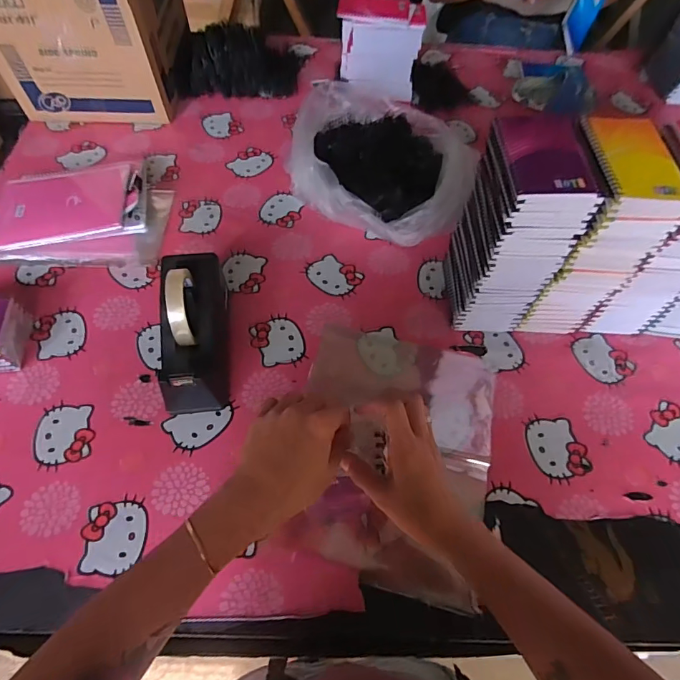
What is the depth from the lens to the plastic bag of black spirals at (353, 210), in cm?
79.4
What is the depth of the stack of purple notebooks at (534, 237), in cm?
58.7
